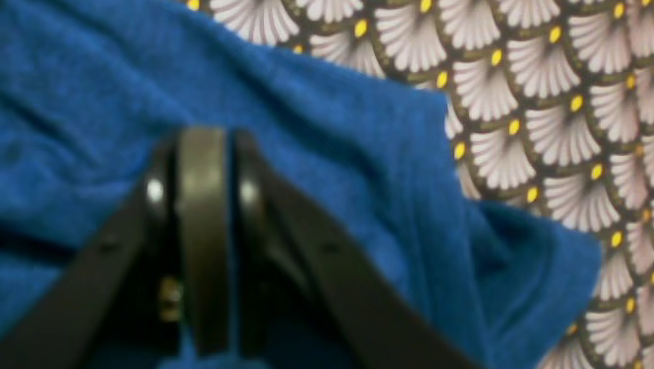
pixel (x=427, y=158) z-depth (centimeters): 18.5
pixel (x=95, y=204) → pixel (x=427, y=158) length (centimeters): 10.7
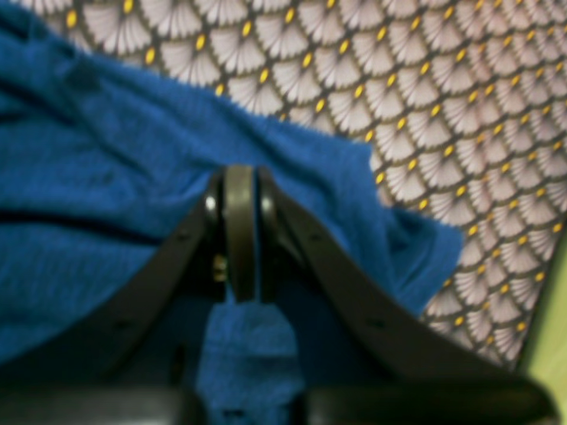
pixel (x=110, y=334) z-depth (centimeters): 5.3
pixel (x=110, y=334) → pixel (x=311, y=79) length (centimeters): 17.5
